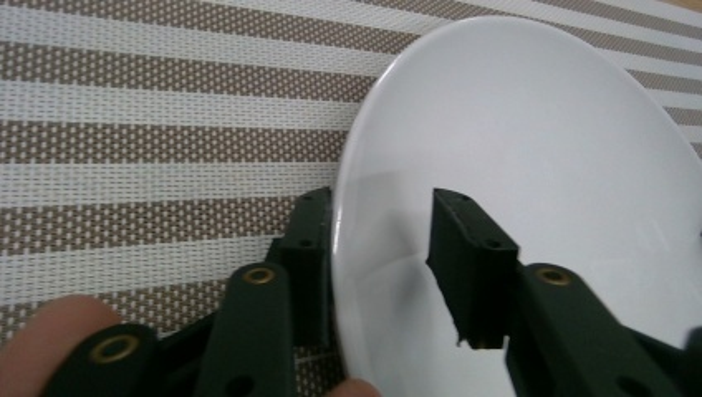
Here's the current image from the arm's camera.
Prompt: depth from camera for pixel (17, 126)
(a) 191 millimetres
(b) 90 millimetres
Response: b

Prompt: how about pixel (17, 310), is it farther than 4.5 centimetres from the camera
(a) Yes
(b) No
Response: a

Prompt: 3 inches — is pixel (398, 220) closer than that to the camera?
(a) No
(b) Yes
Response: a

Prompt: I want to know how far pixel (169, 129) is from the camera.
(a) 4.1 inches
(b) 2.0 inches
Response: a

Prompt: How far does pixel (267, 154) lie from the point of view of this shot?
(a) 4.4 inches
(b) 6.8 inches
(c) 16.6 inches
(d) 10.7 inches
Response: a

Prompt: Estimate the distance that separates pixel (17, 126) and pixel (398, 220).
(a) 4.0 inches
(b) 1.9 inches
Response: a

